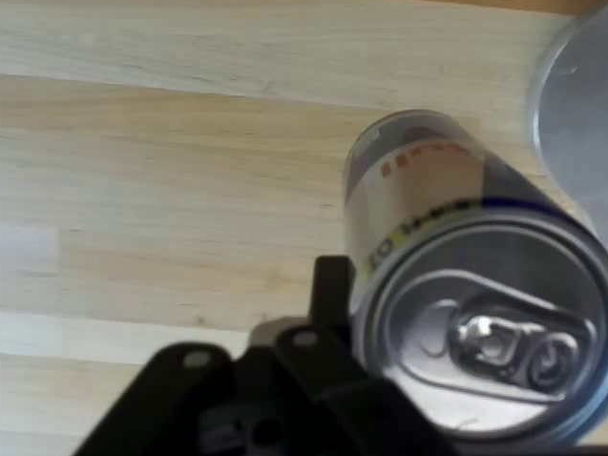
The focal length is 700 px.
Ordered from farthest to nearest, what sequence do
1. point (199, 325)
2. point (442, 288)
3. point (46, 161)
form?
1. point (199, 325)
2. point (46, 161)
3. point (442, 288)

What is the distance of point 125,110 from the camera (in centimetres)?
44.7

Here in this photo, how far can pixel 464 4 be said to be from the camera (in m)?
0.417

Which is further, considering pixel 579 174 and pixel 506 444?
pixel 579 174

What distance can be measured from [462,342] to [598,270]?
0.031 metres

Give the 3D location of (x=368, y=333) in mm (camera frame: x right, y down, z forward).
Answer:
(13, 21, 140)

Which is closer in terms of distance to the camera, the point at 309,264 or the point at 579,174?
the point at 579,174

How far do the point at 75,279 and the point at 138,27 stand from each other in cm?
17.9

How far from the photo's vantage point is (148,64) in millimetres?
436

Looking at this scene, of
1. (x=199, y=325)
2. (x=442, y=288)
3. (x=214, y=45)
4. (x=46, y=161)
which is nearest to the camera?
(x=442, y=288)

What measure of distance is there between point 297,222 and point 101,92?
0.150m

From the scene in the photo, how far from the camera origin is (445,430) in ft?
0.469

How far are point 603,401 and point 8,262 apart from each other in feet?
1.433

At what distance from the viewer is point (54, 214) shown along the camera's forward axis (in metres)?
0.473

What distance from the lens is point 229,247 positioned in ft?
1.570

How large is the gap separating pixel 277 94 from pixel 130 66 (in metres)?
0.092

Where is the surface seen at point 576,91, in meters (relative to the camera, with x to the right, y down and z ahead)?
(0.164, -0.082, 0.416)

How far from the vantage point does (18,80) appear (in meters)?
0.442

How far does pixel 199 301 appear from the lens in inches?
19.46

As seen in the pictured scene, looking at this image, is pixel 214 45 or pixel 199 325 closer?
pixel 214 45

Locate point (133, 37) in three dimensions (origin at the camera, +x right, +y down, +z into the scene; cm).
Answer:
(-10.4, -11.6, 43.1)

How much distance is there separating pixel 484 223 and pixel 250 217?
340 millimetres

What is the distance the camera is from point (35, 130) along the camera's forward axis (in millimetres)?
453
